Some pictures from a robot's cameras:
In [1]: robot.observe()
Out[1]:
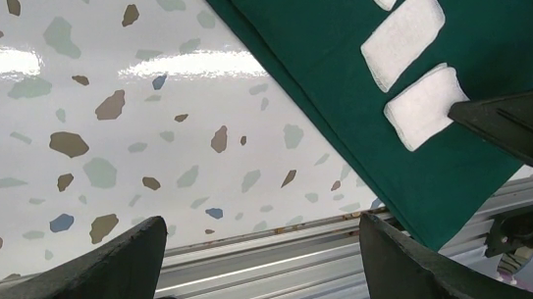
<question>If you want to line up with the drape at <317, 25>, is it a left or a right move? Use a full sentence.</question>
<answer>For alignment with the drape at <317, 25>, the direction of travel is right.</answer>
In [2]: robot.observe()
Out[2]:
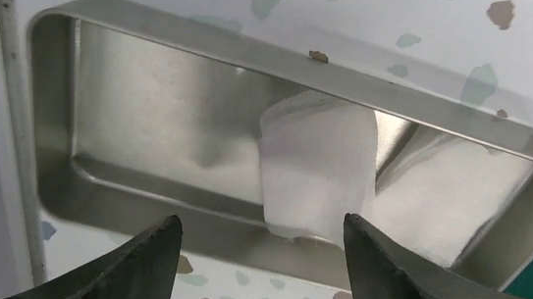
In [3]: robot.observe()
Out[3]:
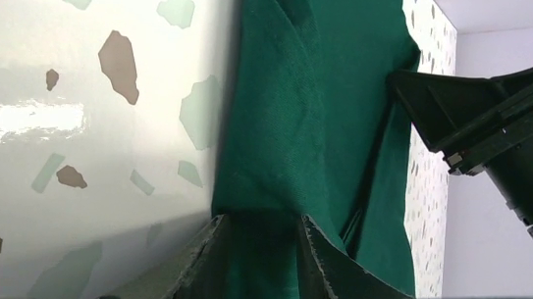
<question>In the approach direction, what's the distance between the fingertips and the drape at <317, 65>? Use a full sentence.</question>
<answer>Measured along the approach axis, the fingertips are short of the drape at <317, 65> by 7.5 centimetres.</answer>
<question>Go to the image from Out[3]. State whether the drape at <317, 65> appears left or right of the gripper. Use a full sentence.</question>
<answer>To line up with the drape at <317, 65>, the gripper must shift right.</answer>
